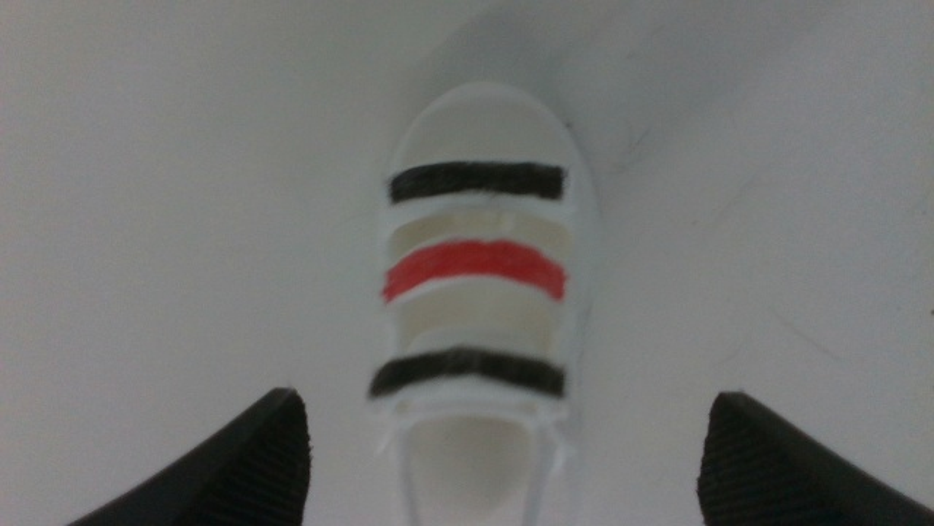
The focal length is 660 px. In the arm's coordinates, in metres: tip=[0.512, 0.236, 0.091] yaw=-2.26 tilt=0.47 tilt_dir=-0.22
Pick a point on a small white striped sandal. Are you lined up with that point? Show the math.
Small white striped sandal: pixel (488, 214)
Spot straight below the gripper: (523, 414)
Offset right in the picture ≈ -0.010 m
Offset up in the picture ≈ 0.045 m
Picture right, in the arm's axes = (cos(yaw), sin(yaw)) = (cos(-2.26), sin(-2.26)) = (-0.636, -0.772)
Picture up, in the arm's axes = (-sin(yaw), cos(yaw)) = (0.772, -0.636)
Move = offset right · picture right + offset up · picture up = -0.010 · (-0.636, -0.772) + 0.045 · (0.772, -0.636) = (0.041, -0.021) m
Target = tip + move = (0.512, 0.236) + (0.041, -0.021) = (0.553, 0.215) m
Length of the move = √(0.041² + (-0.021)²) = 0.046 m
Lined up (within 0.02 m)? 0.046 ≥ 0.02, so no
